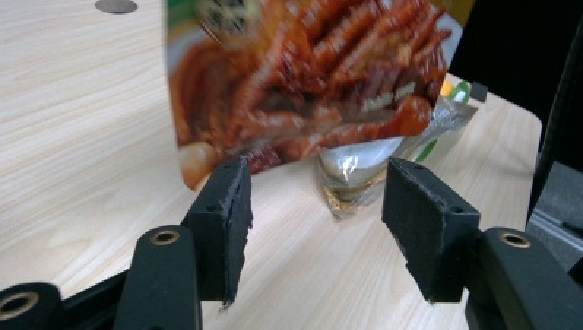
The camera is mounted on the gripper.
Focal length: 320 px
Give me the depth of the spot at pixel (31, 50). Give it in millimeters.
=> 309
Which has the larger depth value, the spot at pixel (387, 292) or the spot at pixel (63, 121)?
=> spot at pixel (63, 121)
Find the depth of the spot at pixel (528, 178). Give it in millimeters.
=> 312
